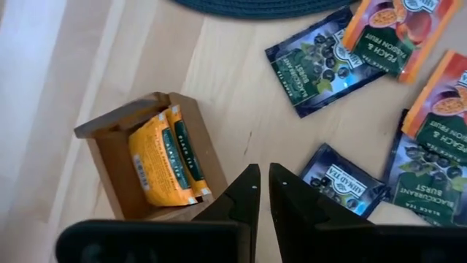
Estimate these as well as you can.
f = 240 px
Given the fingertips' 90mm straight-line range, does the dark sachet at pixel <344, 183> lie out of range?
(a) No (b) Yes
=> (b)
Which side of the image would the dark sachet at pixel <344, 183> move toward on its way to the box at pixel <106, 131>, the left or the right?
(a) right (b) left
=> (b)
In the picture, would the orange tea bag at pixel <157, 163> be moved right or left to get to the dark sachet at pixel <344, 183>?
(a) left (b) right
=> (b)
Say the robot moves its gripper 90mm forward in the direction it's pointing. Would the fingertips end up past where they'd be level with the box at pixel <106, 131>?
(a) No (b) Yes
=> (b)
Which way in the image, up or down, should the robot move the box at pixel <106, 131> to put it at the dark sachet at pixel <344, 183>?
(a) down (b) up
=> (a)
